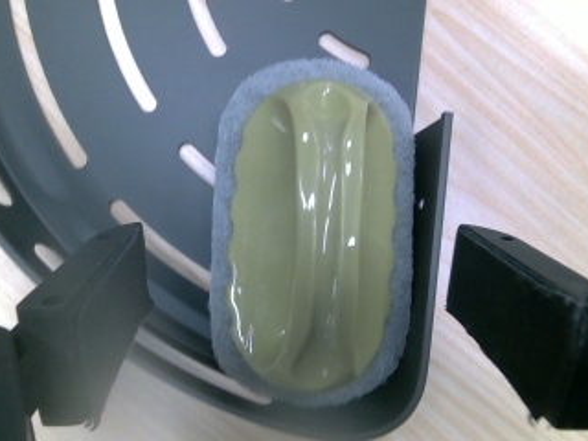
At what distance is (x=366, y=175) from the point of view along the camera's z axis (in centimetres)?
14.7

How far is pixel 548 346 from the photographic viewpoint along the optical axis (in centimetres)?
7.3

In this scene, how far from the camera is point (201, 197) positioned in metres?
0.178

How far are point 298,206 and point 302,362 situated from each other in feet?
0.178

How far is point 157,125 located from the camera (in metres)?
0.176

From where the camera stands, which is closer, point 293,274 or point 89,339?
point 89,339

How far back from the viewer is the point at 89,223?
173 mm

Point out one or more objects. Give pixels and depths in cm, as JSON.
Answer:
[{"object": "scrubber", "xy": [311, 228], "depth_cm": 13.6}]

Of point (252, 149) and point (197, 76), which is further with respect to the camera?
point (197, 76)

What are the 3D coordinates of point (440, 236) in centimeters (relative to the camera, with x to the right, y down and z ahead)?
(5.3, 0.6, 15.1)

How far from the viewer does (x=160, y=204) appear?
17.7 centimetres

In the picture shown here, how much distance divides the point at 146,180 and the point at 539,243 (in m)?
0.183

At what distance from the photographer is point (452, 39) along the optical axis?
7.42 inches

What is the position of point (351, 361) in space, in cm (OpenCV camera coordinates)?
(2.0, 5.0, 14.4)

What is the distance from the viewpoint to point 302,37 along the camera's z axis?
0.182 meters

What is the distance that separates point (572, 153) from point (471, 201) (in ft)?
0.171

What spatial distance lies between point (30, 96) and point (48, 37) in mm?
28

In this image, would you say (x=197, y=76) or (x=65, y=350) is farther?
(x=197, y=76)
